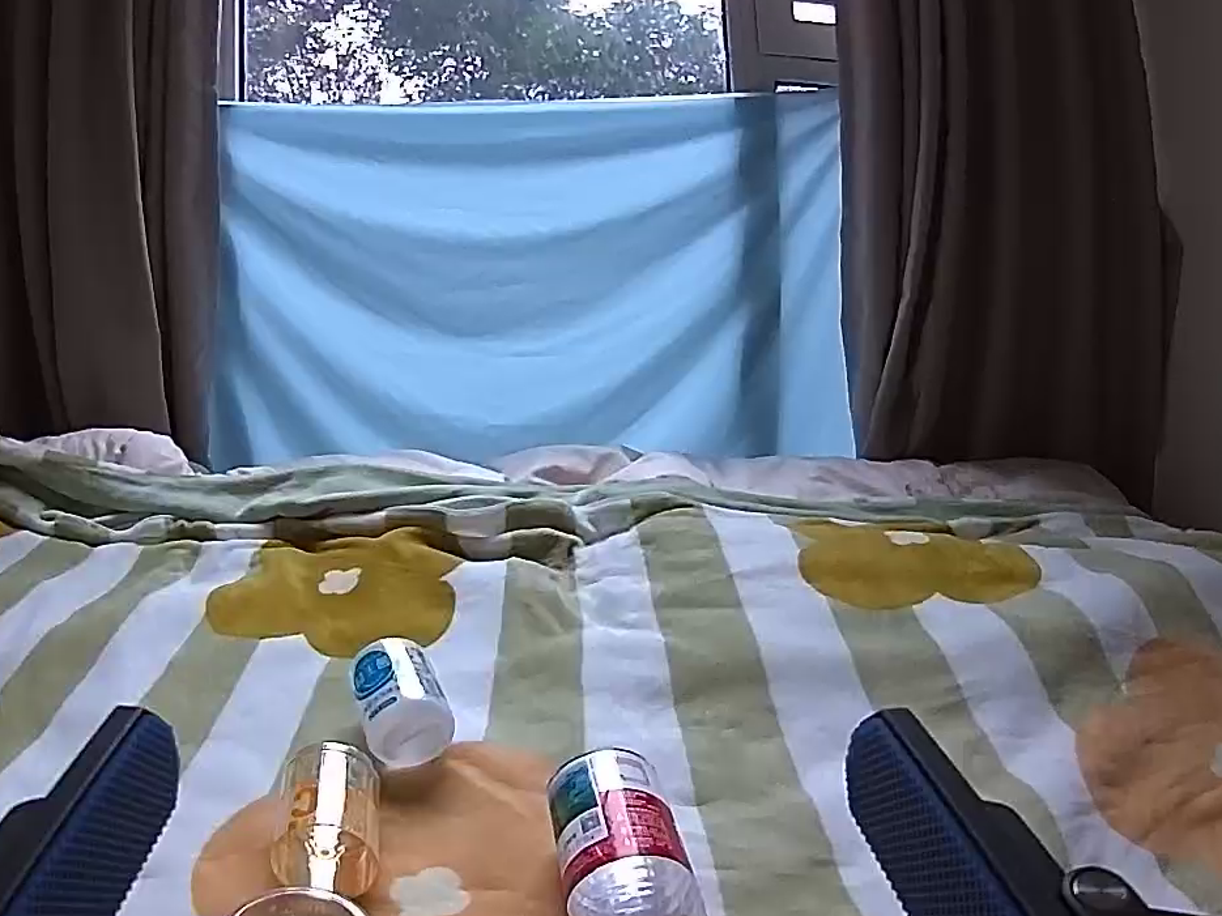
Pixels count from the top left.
Question: Figure out whether the small amber cup at (330, 818) or the blue label at (401, 699) is nearer the camera.
Answer: Pretty sure it's the small amber cup.

Question: Figure out whether the big blanket at (763, 640) or the blue cloth at (533, 278) is nearer the camera.
Answer: Pretty sure it's the big blanket.

Question: I'm wondering whether the blue label at (401, 699) is less wide than 30 mm. Reply YES or NO.
Answer: NO

